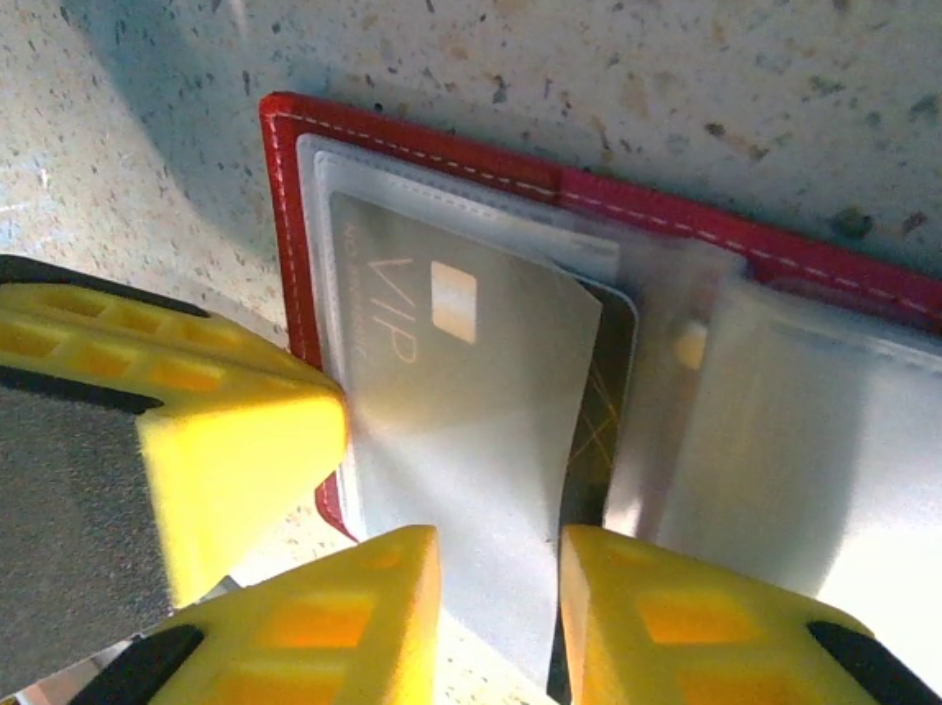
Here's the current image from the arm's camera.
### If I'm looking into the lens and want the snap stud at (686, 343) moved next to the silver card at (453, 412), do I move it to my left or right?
right

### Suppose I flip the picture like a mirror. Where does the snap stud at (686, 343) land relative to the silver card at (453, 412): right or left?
left

